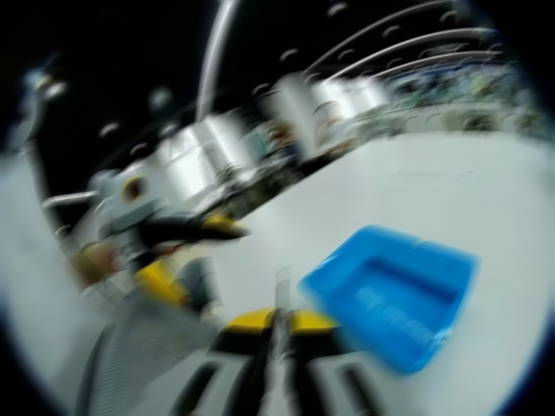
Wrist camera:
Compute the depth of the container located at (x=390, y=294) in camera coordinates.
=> Roughly 0.6 feet.
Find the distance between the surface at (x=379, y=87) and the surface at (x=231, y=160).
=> It comes to 20.4 feet.
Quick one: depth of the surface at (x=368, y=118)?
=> About 7.6 feet.
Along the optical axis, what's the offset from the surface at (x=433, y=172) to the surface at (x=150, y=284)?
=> Approximately -0.7 feet.
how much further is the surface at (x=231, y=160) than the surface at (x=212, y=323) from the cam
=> The surface at (x=231, y=160) is farther by 13.1 feet.
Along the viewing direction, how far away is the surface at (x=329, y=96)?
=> Close to 14.7 feet.
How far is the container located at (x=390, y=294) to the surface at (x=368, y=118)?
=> 9.9 feet
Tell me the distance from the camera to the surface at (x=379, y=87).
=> 15.8 feet or so.
